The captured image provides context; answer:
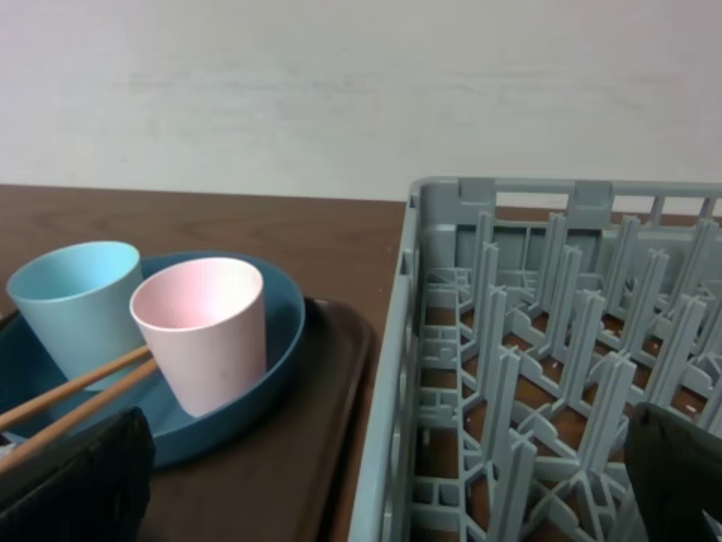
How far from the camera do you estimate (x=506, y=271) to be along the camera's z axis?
416 millimetres

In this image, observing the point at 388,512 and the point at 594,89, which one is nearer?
the point at 388,512

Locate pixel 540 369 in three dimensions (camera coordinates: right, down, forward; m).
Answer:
(0.122, 0.066, 0.325)

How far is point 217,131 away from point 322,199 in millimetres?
152

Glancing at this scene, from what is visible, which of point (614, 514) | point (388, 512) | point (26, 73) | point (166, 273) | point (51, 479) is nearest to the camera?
point (51, 479)

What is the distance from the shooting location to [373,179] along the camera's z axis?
1.947ft

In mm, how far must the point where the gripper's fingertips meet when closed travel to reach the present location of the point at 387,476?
82

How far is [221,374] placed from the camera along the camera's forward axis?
0.276m

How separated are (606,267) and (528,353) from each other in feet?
0.376

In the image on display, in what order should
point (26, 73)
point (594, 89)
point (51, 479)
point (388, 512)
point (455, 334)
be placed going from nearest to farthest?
point (51, 479), point (388, 512), point (455, 334), point (594, 89), point (26, 73)

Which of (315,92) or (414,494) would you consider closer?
(414,494)

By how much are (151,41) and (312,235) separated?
290 millimetres

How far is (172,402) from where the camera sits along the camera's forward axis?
324 millimetres

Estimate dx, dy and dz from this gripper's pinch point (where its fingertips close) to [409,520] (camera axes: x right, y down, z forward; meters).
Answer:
(0.021, 0.087, 0.141)

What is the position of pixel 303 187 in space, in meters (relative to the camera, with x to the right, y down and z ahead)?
(-0.072, -0.105, 0.618)

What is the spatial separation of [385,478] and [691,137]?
1.697 ft

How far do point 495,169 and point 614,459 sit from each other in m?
0.366

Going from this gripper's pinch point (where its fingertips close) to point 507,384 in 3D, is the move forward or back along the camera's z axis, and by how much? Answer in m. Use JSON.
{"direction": "forward", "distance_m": 0.153}

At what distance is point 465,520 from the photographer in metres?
0.237

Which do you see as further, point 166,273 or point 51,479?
point 166,273

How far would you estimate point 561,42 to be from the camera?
0.475 meters

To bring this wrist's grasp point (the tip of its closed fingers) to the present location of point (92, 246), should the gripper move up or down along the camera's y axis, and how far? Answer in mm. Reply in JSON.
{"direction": "up", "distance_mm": 51}

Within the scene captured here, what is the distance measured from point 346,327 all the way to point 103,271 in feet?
0.579

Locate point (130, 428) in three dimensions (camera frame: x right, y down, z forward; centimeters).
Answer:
(-4.2, 2.9, 9.0)

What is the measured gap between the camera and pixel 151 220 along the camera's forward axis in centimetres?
58.3

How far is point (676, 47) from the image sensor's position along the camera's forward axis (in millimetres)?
457

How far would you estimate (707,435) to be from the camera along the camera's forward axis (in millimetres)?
76
